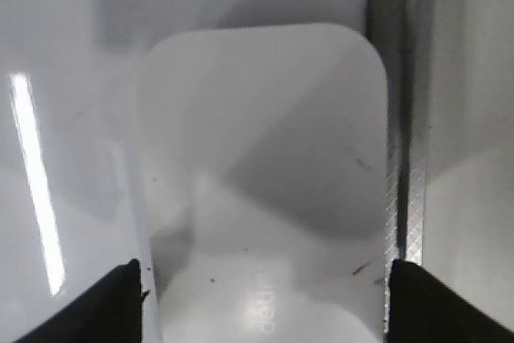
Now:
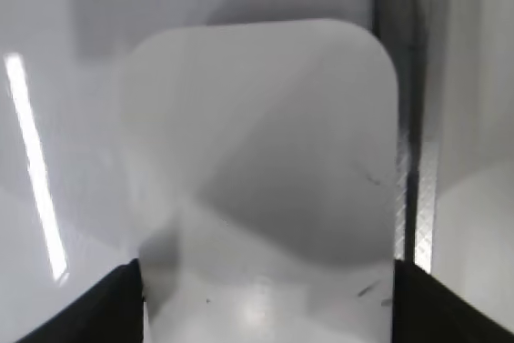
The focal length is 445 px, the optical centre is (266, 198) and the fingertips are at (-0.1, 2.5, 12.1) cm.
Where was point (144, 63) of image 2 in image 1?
[159, 62]
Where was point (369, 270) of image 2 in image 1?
[362, 248]
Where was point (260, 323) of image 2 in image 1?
[260, 302]
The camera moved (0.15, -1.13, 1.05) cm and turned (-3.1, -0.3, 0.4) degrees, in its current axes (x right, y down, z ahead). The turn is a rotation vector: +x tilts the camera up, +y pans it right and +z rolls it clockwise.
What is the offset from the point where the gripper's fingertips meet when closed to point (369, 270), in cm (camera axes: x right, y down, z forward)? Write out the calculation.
Same point in image 1: (362, 248)
Lens distortion: small
With the camera's turn undone = (362, 248) rotated by (3.1, 0.3, -0.4) degrees = (364, 223)
Disparity in y = 223 − 270 = -47 px
Pixels from centre = 223 − 198 = 25 px
Depth = (focal length × move down − pixels from centre × move ahead) / disparity = (445 × (-1.13) − 25 × 1.05) / (-47) = (-502.85 − 26.25) / (-47) = -529.1 / (-47) = 11.3 cm
Right of the camera = (x − centre x) × depth / focal length = (369 − 266) × 11.3 / 445 = 2.6 cm
Down from the camera = (y − centre y) × depth / focal length = (270 − 198) × 11.3 / 445 = 1.8 cm
Offset = (right, down, depth) − fingertips = (2.6, 1.8, 11.3) − (-0.1, 2.5, 12.1) = (2.7, -0.7, -0.8) cm
Between the fingers? maybe
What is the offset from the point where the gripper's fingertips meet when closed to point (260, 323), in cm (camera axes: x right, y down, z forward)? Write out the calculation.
Same point in image 1: (260, 302)
Lens distortion: small
With the camera's turn undone = (260, 302) rotated by (3.1, 0.3, -0.4) degrees = (263, 277)
Disparity in y = 277 − 323 = -46 px
Pixels from centre = 277 − 198 = 79 px
Depth = (focal length × move down − pixels from centre × move ahead) / disparity = (445 × (-1.13) − 79 × 1.05) / (-46) = (-502.85 − 82.95) / (-46) = -585.8 / (-46) = 12.7 cm
Right of the camera = (x − centre x) × depth / focal length = (260 − 266) × 12.7 / 445 = -0.2 cm
Down from the camera = (y − centre y) × depth / focal length = (323 − 198) × 12.7 / 445 = 3.6 cm
Offset = (right, down, depth) − fingertips = (-0.2, 3.6, 12.7) − (-0.1, 2.5, 12.1) = (-0.1, 1.1, 0.6) cm
Between the fingers? maybe
